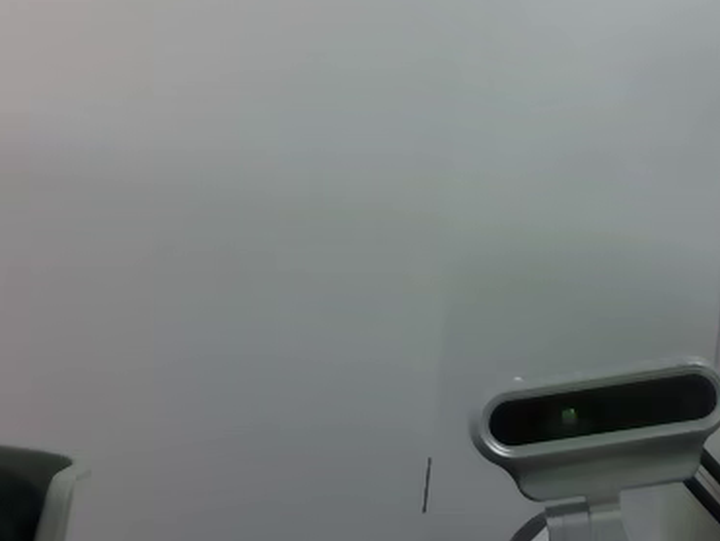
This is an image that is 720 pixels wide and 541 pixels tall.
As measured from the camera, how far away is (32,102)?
0.88m

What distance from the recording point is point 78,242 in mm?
872

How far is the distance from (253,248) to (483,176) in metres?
0.18

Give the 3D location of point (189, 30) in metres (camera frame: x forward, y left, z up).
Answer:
(0.883, 0.126, 0.178)

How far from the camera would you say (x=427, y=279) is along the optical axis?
34.77 inches

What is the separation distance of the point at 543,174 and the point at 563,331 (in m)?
0.12

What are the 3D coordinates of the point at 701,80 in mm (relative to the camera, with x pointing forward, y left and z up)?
(905, -261, 146)

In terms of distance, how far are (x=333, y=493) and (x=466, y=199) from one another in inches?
9.44

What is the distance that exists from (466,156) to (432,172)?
2.8 centimetres

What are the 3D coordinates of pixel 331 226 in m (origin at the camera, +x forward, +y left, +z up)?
(0.881, 0.021, 0.033)

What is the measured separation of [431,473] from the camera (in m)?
0.88

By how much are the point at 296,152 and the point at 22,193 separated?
0.20m

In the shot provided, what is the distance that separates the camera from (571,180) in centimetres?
89.4

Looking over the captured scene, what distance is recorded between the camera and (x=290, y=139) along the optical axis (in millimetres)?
883

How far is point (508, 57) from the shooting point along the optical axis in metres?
0.90

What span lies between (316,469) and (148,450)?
12.2cm

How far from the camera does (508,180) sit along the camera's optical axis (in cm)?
89.0

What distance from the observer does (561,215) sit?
0.89 meters
